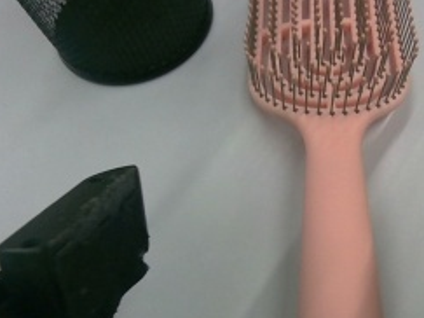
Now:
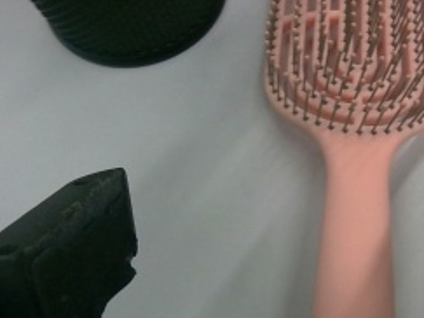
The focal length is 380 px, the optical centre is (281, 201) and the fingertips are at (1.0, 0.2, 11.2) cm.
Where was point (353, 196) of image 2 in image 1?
[328, 171]
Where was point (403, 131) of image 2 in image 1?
[372, 110]
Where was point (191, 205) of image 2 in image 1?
[190, 200]
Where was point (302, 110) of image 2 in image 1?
[281, 102]
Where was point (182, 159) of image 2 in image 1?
[180, 160]
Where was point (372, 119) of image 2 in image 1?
[343, 102]
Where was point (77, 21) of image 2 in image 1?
[83, 47]
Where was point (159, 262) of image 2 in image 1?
[167, 263]
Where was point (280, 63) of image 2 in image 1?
[260, 66]
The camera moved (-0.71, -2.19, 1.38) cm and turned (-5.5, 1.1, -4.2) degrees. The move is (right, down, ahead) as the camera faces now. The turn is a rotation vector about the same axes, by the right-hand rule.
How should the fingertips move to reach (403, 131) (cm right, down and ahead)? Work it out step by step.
Same point in image 1: (372, 110)
Lens distortion: small
Corrected for the turn = (372, 110) rotated by (5.5, -1.1, 4.2) degrees = (375, 78)
Parallax in y = 78 − 131 = -53 px
Pixels from centre = 78 − 201 = -123 px
Depth = (focal length × move down − pixels from centre × move ahead) ÷ parallax = (380 × (-2.19) − (-123) × 1.38) ÷ (-53) = (-832.2 − (-169.74)) ÷ (-53) = -662.46 ÷ (-53) = 12.5 cm
Right of the camera = (x − centre x) × depth ÷ focal length = (403 − 281) × 12.5 ÷ 380 = 4.0 cm
Down from the camera = (y − centre y) × depth ÷ focal length = (131 − 201) × 12.5 ÷ 380 = -2.3 cm
From the fingertips = (right, down, depth) − fingertips = (4.0, -2.3, 12.5) − (1.0, 0.2, 11.2) = (3.0, -2.5, 1.3) cm
Would the fingertips close on that exact spot? no
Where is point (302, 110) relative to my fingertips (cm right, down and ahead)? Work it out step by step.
Same point in image 1: (281, 102)
Lens distortion: small
Corrected for the turn = (281, 102) rotated by (5.5, -1.1, 4.2) degrees = (282, 62)
Parallax in y = 62 − 110 = -48 px
Pixels from centre = 62 − 201 = -139 px
Depth = (focal length × move down − pixels from centre × move ahead) ÷ parallax = (380 × (-2.19) − (-139) × 1.38) ÷ (-48) = (-832.2 − (-191.82)) ÷ (-48) = -640.38 ÷ (-48) = 13.3 cm
Right of the camera = (x − centre x) × depth ÷ focal length = (302 − 281) × 13.3 ÷ 380 = 0.7 cm
Down from the camera = (y − centre y) × depth ÷ focal length = (110 − 201) × 13.3 ÷ 380 = -3.2 cm
From the fingertips = (right, down, depth) − fingertips = (0.7, -3.2, 13.3) − (1.0, 0.2, 11.2) = (-0.3, -3.4, 2.1) cm
Would the fingertips close on that exact spot? no
